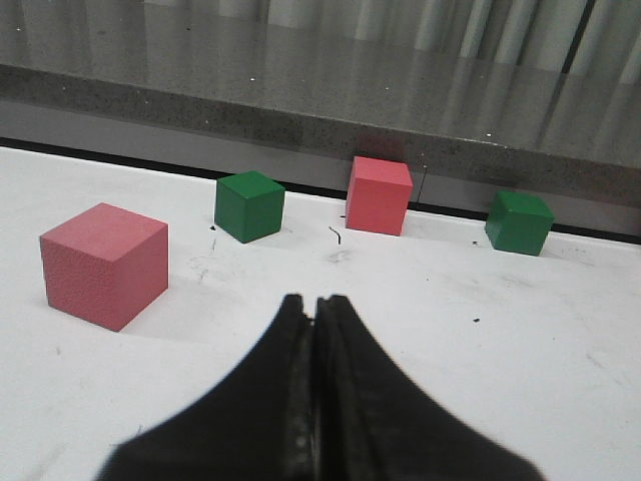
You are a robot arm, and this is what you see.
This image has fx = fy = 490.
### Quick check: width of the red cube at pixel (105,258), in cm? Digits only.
9.3

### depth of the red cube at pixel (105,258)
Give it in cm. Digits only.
31.6

